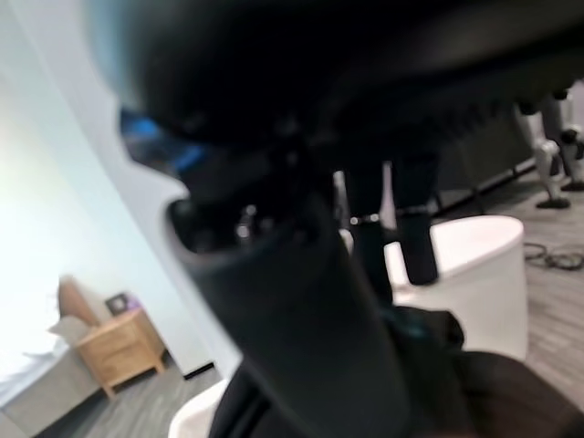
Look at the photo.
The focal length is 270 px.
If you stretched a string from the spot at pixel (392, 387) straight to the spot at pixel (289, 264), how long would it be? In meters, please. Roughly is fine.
0.04 m
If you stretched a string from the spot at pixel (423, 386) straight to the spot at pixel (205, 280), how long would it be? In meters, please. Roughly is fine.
0.07 m
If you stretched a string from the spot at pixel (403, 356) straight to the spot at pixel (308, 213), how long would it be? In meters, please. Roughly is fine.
0.05 m
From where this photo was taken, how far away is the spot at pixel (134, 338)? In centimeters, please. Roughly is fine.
That's 168 cm.
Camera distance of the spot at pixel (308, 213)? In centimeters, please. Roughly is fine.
About 7 cm.
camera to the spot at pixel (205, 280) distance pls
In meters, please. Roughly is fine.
Looks like 0.06 m.
